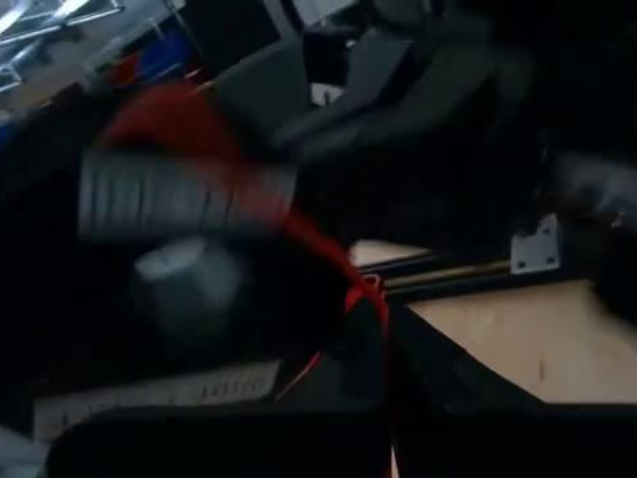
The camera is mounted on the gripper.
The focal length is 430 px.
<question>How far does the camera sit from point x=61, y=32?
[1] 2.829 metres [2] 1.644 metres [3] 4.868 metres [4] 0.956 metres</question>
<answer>[3]</answer>
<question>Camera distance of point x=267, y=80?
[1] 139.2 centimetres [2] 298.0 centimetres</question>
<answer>[1]</answer>
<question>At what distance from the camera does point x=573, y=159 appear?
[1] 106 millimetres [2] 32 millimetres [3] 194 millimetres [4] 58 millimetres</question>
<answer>[1]</answer>
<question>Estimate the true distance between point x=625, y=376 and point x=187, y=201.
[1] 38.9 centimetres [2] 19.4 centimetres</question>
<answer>[1]</answer>
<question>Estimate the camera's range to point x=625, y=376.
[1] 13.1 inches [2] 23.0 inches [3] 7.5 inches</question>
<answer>[1]</answer>
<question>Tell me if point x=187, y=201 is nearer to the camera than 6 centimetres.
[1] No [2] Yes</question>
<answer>[1]</answer>
